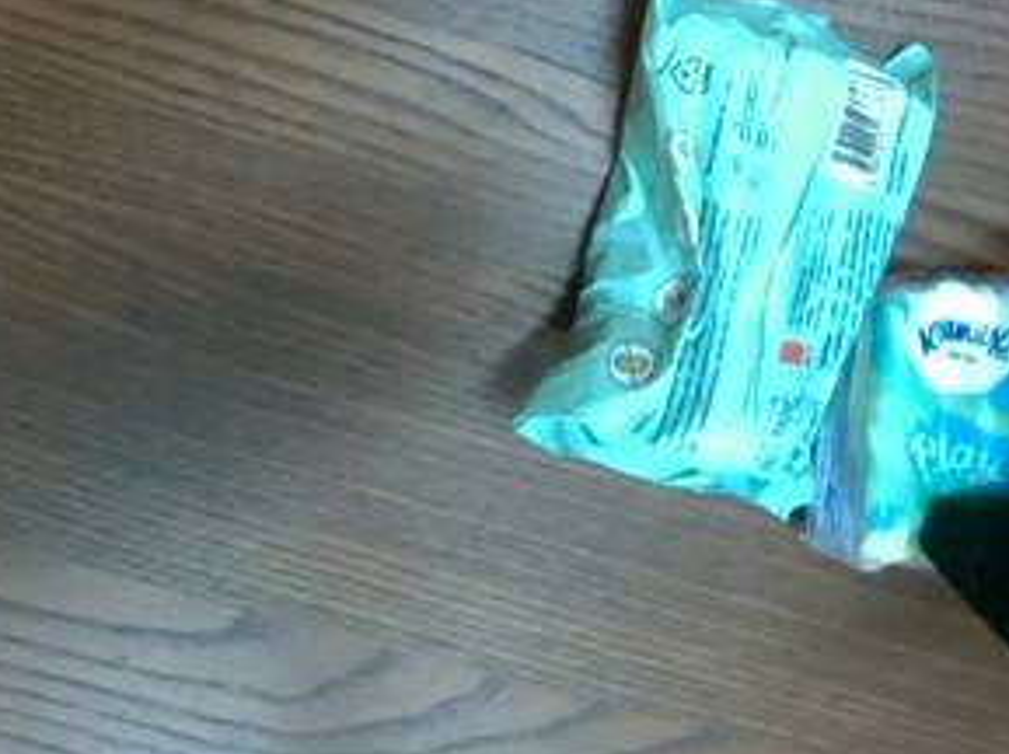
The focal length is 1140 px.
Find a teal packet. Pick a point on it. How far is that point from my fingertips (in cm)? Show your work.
Where the fingertips would meet: pixel (452, 629), depth ≈ 9.5 cm
Teal packet: pixel (773, 123), depth ≈ 26.9 cm
Forward = object depth - fingertip depth = 26.9 - 9.5 = 17.4 cm
Right of the fingertips ≈ 7.4 cm
Down from the fingertips ≈ -5.8 cm
Total distance = √(forward² + right² + down²) = √(17.4² + 7.4² + (-5.8)²) = 19.8 cm
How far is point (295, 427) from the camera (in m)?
0.297
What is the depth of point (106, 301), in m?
0.288
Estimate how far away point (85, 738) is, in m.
0.305
